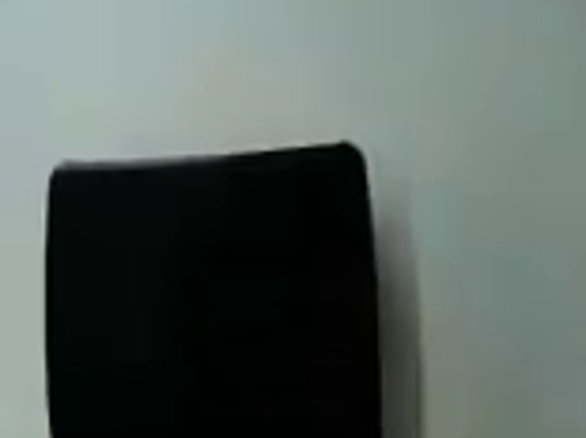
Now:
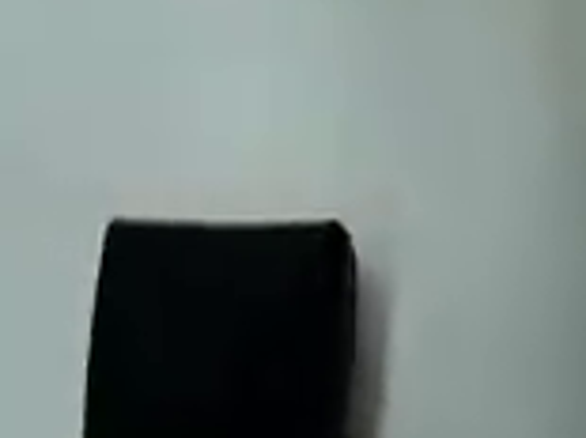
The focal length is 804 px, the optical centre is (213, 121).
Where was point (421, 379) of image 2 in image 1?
out of view
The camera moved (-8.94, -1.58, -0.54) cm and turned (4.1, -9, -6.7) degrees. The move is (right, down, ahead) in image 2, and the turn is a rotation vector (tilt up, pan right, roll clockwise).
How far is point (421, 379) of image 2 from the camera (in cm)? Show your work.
Match in image 1: out of view, so can't triangulate
Estimated depth ≈ 15.9 cm
